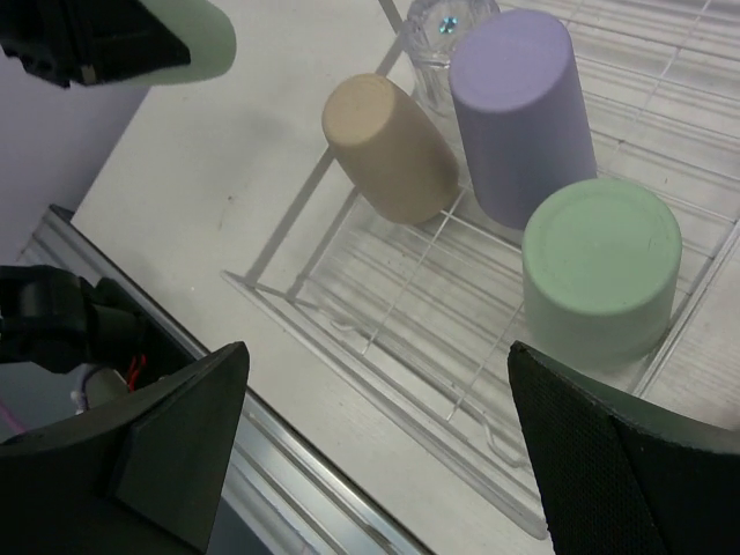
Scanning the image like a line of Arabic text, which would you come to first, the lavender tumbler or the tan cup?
The lavender tumbler.
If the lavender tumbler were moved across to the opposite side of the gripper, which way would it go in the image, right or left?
Left.
